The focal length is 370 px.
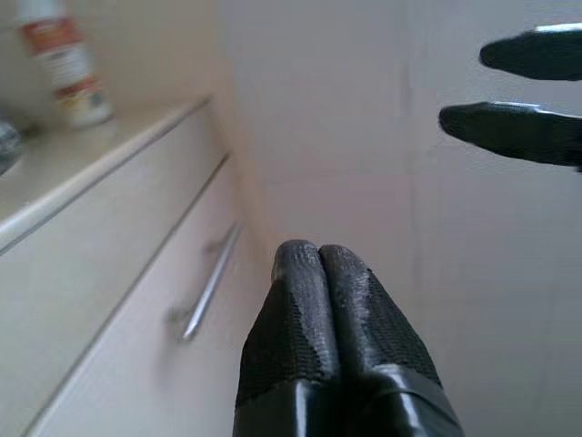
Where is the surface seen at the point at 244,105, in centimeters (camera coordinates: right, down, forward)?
(-6.0, -13.7, 43.9)

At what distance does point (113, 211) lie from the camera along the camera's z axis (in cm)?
25.7

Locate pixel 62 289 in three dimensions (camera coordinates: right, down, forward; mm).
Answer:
(-133, 41, 208)

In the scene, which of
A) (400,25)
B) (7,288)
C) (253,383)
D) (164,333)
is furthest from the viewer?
(400,25)

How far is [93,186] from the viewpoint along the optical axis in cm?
24.2

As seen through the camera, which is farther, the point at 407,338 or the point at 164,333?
the point at 164,333

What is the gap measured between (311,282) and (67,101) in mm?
425

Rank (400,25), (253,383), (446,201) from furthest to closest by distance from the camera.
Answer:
(446,201)
(400,25)
(253,383)

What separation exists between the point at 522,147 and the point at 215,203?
0.31 metres

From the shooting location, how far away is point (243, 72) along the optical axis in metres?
0.42

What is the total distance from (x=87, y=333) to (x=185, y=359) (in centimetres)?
11.0

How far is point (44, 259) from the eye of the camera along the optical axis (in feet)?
0.65

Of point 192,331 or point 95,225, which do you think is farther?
point 192,331

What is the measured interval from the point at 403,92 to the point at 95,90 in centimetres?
34.6

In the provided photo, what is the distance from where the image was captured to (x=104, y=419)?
225mm

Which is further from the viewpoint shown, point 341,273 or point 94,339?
point 94,339

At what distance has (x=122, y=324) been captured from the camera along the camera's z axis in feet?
0.83

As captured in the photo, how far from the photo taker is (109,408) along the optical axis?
23.1 centimetres

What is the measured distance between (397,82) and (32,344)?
1.296 ft

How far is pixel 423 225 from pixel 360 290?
45.2 centimetres

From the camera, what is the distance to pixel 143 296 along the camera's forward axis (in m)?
0.28

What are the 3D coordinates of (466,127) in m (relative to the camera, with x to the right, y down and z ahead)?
(0.091, -0.048, 0.191)

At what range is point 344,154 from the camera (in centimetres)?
45.2
